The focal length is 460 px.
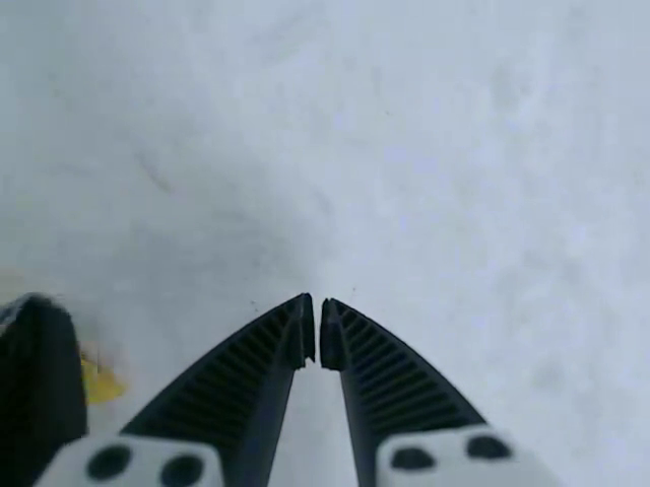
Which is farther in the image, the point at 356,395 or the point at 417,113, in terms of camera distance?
the point at 417,113

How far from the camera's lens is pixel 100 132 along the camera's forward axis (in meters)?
0.132

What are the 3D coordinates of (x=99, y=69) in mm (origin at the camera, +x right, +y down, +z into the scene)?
(-65, -48, 126)

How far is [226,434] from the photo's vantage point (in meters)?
0.082

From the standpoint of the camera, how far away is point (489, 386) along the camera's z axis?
14.6 centimetres

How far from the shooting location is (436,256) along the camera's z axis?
134 millimetres

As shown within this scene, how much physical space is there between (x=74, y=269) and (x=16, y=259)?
0.019 meters

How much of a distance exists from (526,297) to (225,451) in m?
0.096

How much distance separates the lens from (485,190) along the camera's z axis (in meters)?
0.126

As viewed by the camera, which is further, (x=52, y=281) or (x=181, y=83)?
(x=52, y=281)

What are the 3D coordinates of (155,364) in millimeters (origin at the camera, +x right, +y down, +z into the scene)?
(-61, 41, 156)

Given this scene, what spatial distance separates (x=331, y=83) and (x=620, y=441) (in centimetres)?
14.4

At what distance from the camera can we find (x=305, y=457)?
6.41 inches

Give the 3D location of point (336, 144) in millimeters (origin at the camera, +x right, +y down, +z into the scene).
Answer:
(0, -27, 126)

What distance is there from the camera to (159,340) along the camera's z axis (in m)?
0.153

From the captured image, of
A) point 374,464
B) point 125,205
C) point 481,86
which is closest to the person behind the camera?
point 374,464

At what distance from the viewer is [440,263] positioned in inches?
5.29

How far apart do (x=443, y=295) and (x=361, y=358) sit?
0.045 metres

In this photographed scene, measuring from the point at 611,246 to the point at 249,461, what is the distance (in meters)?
0.110

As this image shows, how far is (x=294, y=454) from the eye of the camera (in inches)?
6.41

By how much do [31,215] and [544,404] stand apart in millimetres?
171

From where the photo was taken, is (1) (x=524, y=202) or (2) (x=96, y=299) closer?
(1) (x=524, y=202)

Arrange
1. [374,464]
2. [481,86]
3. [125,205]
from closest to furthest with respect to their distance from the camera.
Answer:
[374,464]
[481,86]
[125,205]
